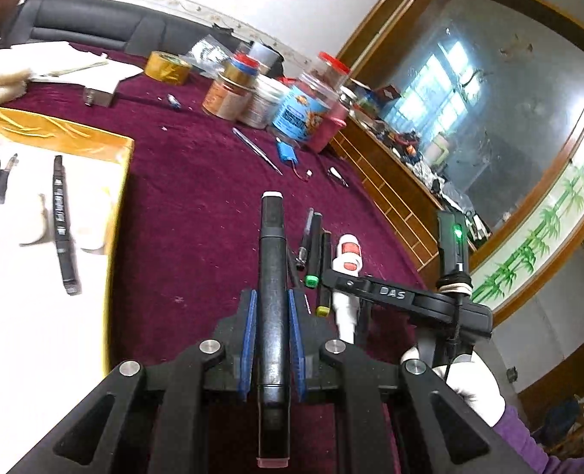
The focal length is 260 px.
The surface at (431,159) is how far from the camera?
Maybe 114 cm.
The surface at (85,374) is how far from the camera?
Maybe 10 cm.
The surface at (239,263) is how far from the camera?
Maybe 25 cm.
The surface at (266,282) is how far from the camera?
Maybe 12 cm.
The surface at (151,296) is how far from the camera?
Maybe 17 cm.
